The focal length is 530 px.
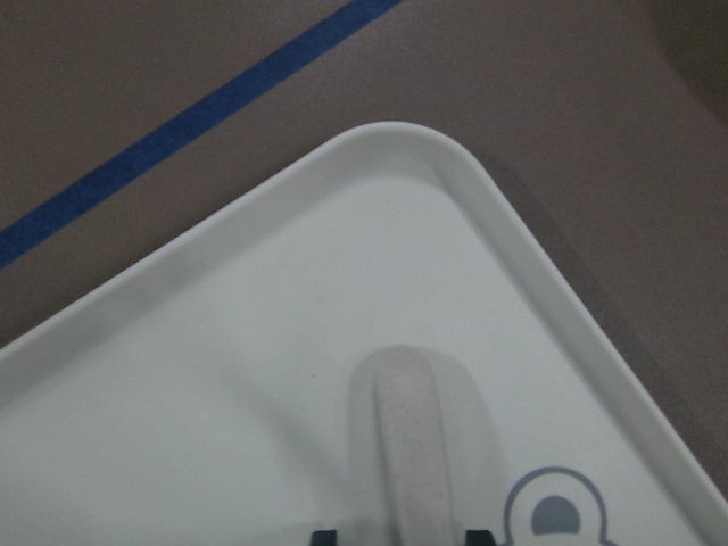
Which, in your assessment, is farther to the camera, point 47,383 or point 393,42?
point 393,42

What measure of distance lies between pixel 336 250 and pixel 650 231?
0.349ft

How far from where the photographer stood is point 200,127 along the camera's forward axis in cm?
17.3

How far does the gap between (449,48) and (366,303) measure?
94 mm

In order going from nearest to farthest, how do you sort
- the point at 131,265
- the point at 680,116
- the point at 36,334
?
1. the point at 36,334
2. the point at 131,265
3. the point at 680,116

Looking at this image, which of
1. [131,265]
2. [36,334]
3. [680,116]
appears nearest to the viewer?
[36,334]

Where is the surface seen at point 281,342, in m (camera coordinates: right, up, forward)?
(-0.026, -0.021, 0.163)

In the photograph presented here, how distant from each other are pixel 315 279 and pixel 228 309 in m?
0.029

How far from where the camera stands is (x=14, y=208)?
0.165 m

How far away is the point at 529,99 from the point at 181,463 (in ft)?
0.534

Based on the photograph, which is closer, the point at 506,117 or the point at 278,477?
the point at 278,477

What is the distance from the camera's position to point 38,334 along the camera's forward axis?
5.71 inches

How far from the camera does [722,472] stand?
0.554ft

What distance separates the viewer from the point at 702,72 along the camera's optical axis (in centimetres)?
18.9

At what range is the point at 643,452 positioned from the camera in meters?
0.164

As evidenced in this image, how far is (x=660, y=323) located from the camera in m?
0.174

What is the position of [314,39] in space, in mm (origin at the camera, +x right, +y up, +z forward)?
(-17, 81, 180)

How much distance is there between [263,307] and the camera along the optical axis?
0.539 feet

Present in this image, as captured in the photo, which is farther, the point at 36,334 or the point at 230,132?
the point at 230,132

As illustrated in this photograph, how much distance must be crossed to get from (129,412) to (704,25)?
23.7cm

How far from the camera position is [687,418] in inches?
6.72

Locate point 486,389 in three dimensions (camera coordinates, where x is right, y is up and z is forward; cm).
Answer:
(3.8, -3.5, 16.5)

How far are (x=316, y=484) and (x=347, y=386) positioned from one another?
0.098 ft
